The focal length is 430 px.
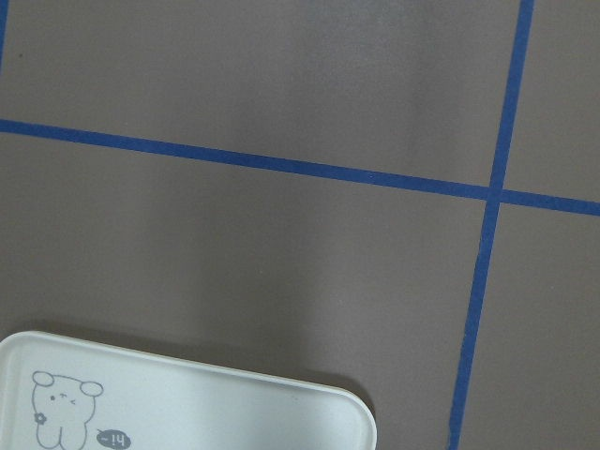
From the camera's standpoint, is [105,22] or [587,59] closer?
[587,59]

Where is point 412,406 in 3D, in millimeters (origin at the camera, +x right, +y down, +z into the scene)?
(88, 143, 337)

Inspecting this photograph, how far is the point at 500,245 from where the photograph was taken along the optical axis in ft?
1.074

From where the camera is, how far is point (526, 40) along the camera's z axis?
0.319 meters

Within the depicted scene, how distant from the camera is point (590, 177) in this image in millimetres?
321

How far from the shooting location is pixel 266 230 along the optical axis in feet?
1.108

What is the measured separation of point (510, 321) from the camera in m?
0.330

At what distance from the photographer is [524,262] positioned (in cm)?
32.7

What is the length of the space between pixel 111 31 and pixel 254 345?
0.890 feet

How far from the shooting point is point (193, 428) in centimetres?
34.5

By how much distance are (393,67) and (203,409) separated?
0.303 meters

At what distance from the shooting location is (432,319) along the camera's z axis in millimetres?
333

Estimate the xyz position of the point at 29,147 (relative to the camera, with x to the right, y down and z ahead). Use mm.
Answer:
(-217, -61, 346)

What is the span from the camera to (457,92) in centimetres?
32.4

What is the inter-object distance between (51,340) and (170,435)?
123 mm

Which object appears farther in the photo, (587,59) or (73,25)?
(73,25)

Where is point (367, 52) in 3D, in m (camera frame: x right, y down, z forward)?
(0.050, -0.129, 0.327)

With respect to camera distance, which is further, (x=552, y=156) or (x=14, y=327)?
(x=14, y=327)

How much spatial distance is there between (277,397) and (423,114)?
0.806 feet

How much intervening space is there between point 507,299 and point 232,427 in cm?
23.6

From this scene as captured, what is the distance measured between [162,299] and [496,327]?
0.261 metres
